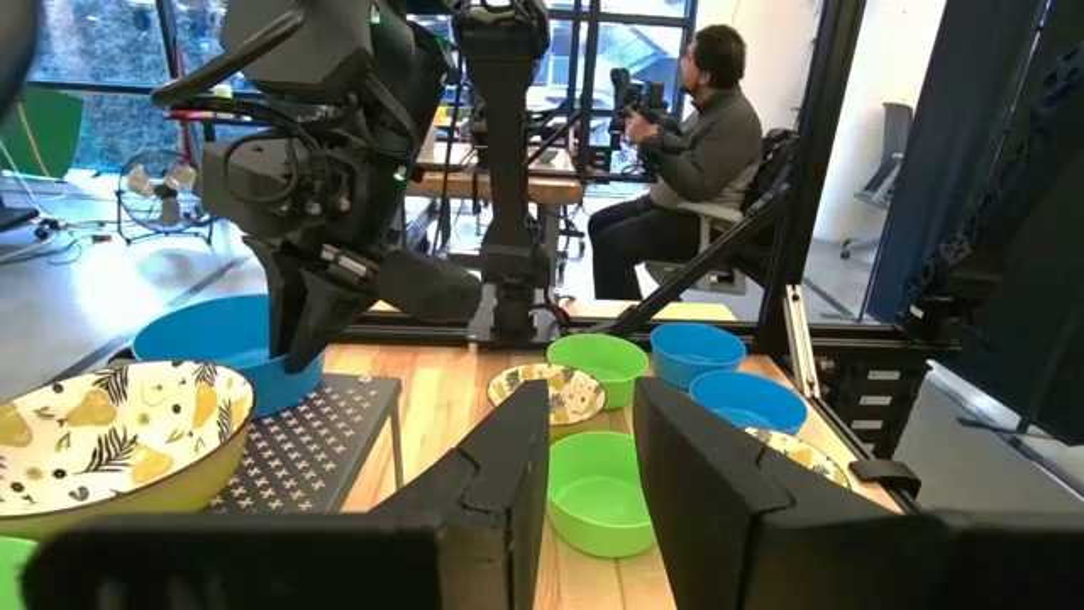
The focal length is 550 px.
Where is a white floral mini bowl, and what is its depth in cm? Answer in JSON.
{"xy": [122, 439], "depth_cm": 29.8}
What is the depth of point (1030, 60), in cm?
214.7
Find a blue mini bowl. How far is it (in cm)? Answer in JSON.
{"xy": [680, 339], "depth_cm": 74.9}
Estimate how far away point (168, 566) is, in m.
0.036
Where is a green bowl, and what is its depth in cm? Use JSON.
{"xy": [612, 499], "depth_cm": 49.5}
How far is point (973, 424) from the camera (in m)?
2.142
